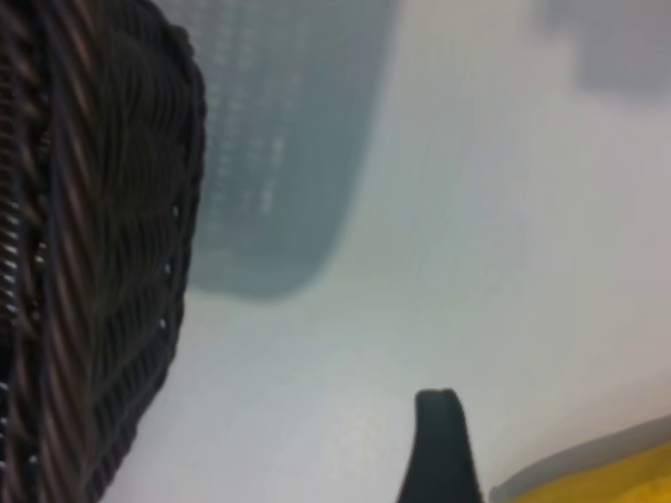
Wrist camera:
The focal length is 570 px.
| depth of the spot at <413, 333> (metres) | 0.245 |
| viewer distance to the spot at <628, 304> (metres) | 0.231 |
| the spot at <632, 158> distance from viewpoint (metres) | 0.226 |
